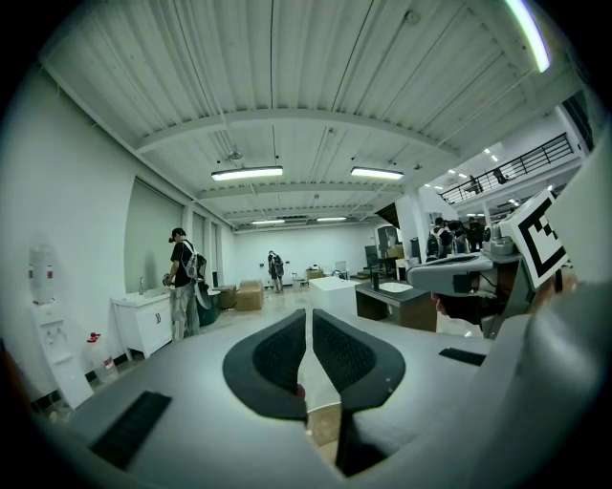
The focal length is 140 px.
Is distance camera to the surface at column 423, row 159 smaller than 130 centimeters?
no
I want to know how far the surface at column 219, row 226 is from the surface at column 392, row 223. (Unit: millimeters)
6488 millimeters
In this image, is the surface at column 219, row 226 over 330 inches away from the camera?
no
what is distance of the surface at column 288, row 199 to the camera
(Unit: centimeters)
417.7 centimeters
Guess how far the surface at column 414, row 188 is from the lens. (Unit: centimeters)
341.1 centimeters
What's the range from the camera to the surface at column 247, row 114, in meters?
1.292 meters
